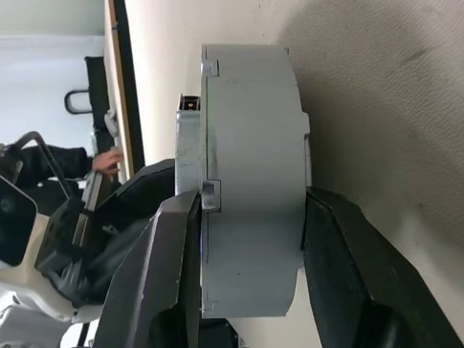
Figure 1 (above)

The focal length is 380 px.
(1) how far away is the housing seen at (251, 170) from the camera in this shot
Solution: I'd estimate 3.5 inches.
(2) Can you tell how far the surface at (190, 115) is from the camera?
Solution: Maybe 4.2 inches.
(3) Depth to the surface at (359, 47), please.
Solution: Estimated at 4.1 inches.
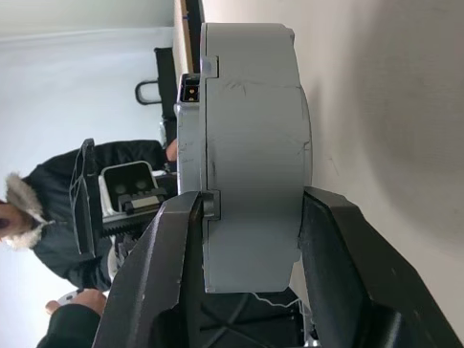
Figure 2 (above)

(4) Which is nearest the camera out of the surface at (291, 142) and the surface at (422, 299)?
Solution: The surface at (422, 299) is closest.
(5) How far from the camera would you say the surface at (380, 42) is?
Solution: Close to 5.4 inches.
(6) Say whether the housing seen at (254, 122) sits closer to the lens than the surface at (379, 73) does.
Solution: Yes
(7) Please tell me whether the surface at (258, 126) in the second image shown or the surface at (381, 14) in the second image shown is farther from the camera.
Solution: The farther one is the surface at (381, 14) in the second image shown.
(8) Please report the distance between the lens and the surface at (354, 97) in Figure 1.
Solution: Estimated at 4.3 inches.
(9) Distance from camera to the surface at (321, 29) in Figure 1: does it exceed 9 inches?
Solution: No
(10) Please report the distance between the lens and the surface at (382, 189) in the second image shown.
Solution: Depth: 5.8 inches.
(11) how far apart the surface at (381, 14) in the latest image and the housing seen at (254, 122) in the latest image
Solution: Estimated: 2.9 inches.
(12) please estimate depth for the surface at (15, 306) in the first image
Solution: About 10.2 inches.
